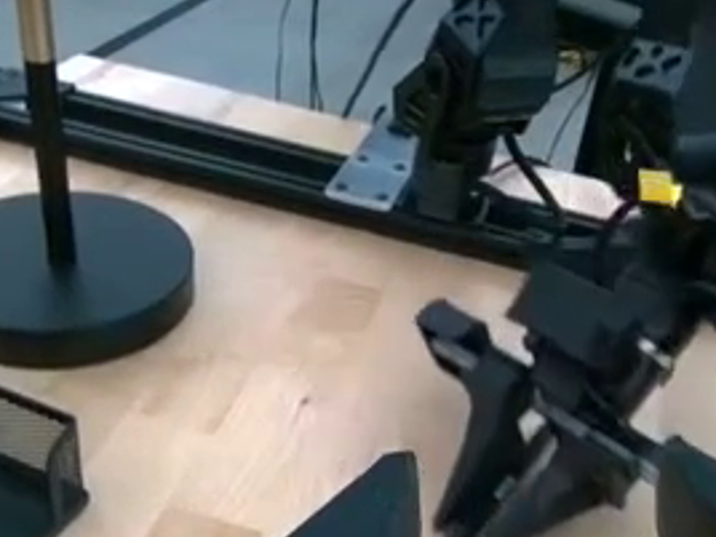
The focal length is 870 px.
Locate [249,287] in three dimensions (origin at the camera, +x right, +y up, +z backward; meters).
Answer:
(-0.068, -0.013, -0.569)

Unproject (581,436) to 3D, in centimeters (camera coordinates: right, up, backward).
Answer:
(10.4, -7.8, -38.7)

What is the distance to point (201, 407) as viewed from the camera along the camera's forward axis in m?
0.47

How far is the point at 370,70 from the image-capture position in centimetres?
311.7

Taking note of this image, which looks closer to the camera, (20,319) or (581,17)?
(20,319)

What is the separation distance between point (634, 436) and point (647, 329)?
0.166ft

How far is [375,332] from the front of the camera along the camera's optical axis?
1.780 ft

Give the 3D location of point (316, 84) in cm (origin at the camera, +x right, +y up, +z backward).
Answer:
(-12.8, 61.5, -299.4)

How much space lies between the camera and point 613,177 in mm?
426

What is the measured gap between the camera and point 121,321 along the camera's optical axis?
49.1 cm

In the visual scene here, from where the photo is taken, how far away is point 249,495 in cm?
42.3

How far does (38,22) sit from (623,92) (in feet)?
0.95

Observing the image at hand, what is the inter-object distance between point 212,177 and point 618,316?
38.2 cm

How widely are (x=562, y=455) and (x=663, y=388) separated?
6.21 inches

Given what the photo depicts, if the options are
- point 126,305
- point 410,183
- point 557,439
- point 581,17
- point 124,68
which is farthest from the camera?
point 581,17

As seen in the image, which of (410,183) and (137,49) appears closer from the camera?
(410,183)

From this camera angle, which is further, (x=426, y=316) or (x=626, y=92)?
(x=426, y=316)

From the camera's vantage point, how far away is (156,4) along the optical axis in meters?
3.63

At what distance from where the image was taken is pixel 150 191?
0.66 metres

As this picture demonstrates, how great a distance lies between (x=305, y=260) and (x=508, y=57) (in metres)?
0.19

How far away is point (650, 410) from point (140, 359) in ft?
0.98

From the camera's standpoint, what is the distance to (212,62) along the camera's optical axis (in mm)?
3180

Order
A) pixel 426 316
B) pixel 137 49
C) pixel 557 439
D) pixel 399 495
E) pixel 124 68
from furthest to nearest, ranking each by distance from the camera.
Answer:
pixel 137 49
pixel 124 68
pixel 426 316
pixel 557 439
pixel 399 495
